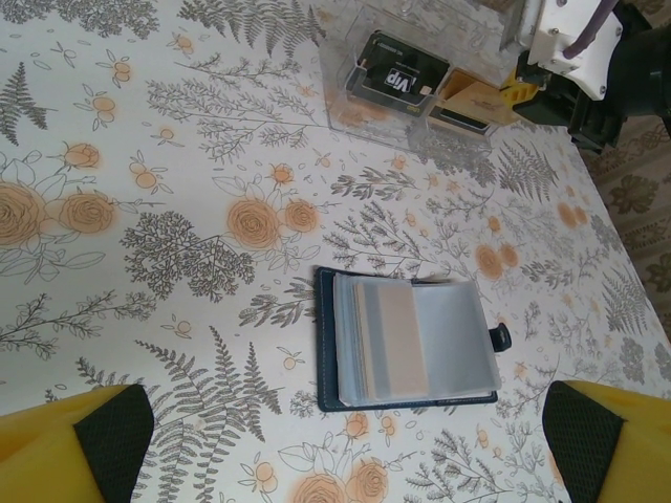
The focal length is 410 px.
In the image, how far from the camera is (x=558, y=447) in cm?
8.8

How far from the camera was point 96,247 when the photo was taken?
24.1cm

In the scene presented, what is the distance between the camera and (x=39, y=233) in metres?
0.228

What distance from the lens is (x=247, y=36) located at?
37.1 cm

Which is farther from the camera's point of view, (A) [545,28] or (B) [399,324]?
(B) [399,324]

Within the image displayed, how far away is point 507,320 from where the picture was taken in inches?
16.39

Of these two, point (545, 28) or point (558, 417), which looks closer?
point (558, 417)

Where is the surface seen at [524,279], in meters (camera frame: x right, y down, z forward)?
(0.209, 0.031, 0.458)

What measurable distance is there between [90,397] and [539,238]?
0.523 m

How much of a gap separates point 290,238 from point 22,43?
216 millimetres

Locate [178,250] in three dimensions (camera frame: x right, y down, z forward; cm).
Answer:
(-10.5, -0.1, 26.6)

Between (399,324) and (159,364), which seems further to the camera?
(399,324)

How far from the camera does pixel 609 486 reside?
0.073m

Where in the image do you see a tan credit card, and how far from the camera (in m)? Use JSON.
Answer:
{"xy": [395, 333], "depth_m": 0.316}

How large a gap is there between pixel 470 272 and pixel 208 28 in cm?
33.1

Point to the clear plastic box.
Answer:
(409, 90)

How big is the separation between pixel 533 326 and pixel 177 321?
35.9 centimetres

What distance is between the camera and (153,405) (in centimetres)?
22.7

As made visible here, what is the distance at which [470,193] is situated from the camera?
1.524ft
